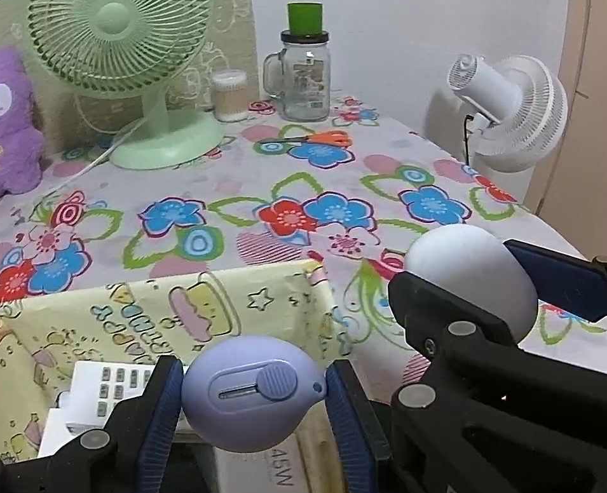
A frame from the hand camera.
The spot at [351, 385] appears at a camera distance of 10.0 cm.
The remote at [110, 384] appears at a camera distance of 19.1 cm.
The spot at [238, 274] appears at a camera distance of 19.7 cm.
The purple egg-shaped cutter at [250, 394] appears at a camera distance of 11.0 cm.
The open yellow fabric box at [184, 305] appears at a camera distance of 19.6 cm.
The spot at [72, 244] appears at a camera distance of 35.6 cm.
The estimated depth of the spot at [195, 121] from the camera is 54.3 cm.
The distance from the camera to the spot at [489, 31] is 82.8 cm.
